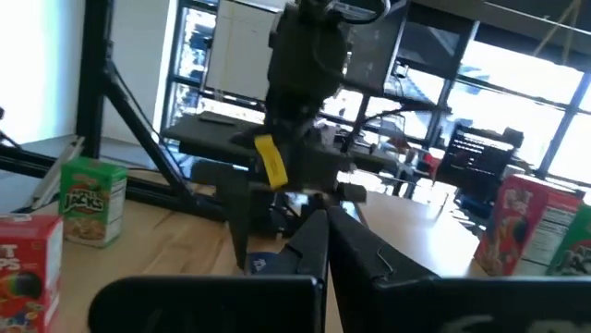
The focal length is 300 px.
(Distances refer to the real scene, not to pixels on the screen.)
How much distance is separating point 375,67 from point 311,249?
1066mm

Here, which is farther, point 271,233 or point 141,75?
point 141,75

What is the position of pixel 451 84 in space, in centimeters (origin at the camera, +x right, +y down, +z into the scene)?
(179.8, -97.8, 359.0)

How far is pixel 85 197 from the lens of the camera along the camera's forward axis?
1.413 feet

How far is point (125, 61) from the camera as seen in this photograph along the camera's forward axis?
3.250 m

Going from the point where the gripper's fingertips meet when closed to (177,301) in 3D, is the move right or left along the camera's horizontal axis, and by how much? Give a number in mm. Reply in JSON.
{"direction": "left", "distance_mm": 25}

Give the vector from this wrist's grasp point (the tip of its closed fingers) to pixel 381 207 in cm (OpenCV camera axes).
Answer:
(12.8, 5.3, 40.8)

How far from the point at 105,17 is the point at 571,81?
4758 mm

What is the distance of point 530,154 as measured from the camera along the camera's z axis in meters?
3.672

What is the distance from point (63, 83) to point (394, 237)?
145.19 inches

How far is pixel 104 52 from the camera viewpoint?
54.3 cm

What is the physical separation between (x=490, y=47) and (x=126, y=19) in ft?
13.572

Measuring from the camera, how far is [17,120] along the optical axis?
2.596m

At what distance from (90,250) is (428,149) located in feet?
11.952

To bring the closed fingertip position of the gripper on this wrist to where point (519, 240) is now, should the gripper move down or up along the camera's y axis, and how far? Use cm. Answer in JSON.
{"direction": "down", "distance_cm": 6.3}

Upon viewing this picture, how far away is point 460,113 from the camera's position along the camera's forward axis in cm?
361.7

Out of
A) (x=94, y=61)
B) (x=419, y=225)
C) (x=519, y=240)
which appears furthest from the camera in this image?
(x=94, y=61)

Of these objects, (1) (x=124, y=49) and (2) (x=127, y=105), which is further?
(1) (x=124, y=49)

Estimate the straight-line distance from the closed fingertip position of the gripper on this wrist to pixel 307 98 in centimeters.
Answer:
16.3

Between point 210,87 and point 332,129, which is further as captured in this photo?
point 210,87

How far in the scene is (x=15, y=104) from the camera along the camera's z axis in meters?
2.553

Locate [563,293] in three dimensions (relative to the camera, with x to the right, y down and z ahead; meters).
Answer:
(0.031, 0.015, 0.035)

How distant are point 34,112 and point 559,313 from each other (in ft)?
12.180

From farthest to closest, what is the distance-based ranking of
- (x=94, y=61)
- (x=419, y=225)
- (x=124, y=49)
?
(x=124, y=49) > (x=94, y=61) > (x=419, y=225)

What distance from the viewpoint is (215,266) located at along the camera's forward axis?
0.483m

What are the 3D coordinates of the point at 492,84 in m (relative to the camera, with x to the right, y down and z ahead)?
(2.305, -0.981, 3.592)

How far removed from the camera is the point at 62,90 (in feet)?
9.719
